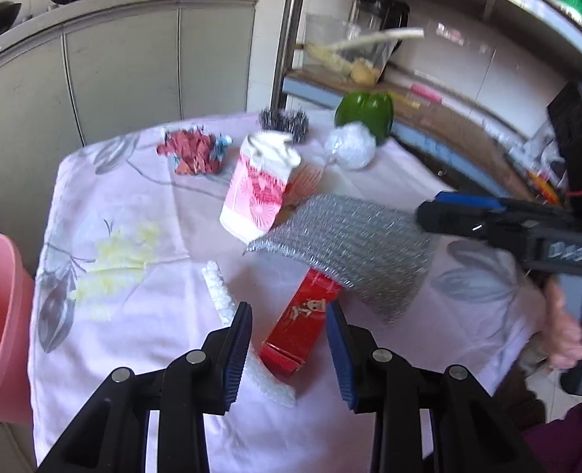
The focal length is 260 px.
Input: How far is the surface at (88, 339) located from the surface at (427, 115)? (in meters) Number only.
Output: 0.659
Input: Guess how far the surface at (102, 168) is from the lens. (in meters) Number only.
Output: 0.257
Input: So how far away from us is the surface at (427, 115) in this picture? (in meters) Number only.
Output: 0.470
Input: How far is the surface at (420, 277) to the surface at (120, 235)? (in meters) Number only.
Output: 0.248
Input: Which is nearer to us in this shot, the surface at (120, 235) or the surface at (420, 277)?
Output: surface at (420, 277)
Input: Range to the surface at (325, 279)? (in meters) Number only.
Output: 0.156
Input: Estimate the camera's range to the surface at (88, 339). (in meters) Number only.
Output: 0.134
